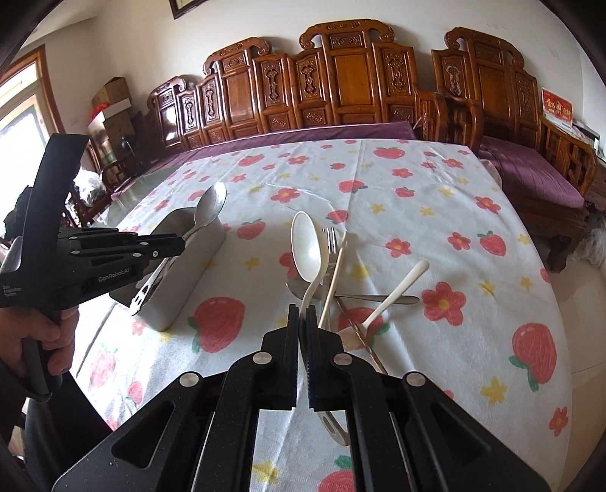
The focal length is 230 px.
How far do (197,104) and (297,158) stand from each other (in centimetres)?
132.9

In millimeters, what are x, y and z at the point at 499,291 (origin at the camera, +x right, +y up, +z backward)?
(240, -44, -204)

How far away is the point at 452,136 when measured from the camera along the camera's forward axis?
0.714 metres

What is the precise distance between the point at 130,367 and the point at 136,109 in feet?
7.701

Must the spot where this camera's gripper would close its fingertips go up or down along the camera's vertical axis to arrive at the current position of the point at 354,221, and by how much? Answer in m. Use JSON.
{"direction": "up", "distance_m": 0.087}

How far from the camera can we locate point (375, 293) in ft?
0.814

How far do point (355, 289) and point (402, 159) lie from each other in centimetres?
37.4

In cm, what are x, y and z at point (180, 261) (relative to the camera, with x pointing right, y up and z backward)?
(-16.0, -0.8, -28.0)

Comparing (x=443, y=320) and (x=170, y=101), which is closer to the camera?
(x=443, y=320)

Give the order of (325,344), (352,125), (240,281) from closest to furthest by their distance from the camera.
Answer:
(325,344) → (240,281) → (352,125)

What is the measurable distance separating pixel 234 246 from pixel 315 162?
30.2 cm

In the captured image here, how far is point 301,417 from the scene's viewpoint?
171 mm

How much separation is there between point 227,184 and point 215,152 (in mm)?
864

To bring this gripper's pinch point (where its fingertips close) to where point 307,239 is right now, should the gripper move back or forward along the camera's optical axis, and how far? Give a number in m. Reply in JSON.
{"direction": "forward", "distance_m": 0.045}

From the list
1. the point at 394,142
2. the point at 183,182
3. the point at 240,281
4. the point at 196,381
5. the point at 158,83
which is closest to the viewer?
the point at 196,381

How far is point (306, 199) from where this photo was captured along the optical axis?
1.348 ft

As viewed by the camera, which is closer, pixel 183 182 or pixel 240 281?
pixel 240 281

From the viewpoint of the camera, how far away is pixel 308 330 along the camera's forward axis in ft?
0.330

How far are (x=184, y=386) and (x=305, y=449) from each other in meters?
0.156

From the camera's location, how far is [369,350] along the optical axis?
202 mm

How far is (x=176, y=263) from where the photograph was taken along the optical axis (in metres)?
0.273

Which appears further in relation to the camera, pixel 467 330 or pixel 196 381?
pixel 467 330

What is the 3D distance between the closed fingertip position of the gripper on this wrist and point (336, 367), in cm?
5.6

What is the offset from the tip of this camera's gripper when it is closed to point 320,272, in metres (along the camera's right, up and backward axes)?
(0.011, 0.026, -0.020)

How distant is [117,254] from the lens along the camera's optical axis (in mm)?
128

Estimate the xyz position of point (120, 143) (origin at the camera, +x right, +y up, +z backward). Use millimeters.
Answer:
(-1552, 962, -1368)

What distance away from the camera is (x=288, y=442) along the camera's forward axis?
0.155m
